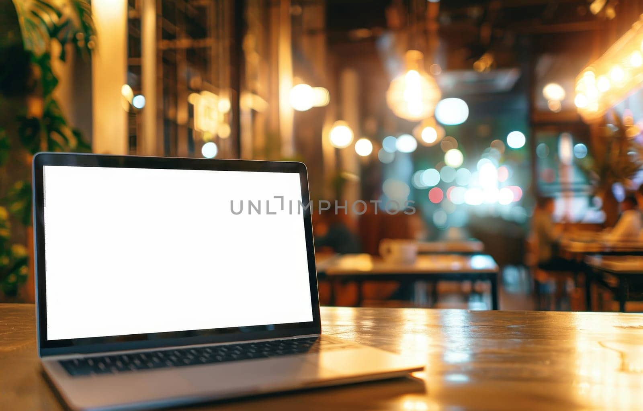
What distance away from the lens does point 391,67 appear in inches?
487

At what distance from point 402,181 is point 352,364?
16856 millimetres

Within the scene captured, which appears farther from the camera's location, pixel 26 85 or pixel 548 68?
pixel 548 68

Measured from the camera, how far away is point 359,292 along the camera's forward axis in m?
3.94

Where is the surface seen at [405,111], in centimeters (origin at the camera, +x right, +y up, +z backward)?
(77, 86, -495)

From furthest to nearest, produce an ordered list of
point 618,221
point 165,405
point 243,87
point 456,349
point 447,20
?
point 447,20, point 243,87, point 618,221, point 456,349, point 165,405

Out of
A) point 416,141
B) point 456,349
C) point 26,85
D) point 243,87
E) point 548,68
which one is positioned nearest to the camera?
point 456,349

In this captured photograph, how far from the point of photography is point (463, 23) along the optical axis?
8727mm

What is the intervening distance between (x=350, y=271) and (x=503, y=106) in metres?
13.1

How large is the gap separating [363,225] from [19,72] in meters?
4.21

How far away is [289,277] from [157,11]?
12.0 ft

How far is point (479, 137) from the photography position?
1644cm

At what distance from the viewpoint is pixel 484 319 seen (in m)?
0.98

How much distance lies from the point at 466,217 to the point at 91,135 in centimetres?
1282

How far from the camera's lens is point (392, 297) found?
4.93 metres

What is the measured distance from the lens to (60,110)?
2.39m

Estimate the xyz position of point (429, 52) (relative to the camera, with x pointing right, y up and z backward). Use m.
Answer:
(1.44, 2.04, -7.17)

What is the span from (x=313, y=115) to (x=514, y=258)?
440cm

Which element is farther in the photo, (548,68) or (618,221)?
(548,68)

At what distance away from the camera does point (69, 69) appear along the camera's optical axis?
284 centimetres

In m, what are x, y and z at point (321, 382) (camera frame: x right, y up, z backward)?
(0.00, -0.18, -0.55)

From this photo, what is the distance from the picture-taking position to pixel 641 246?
3.94 meters

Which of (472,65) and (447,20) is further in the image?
(472,65)
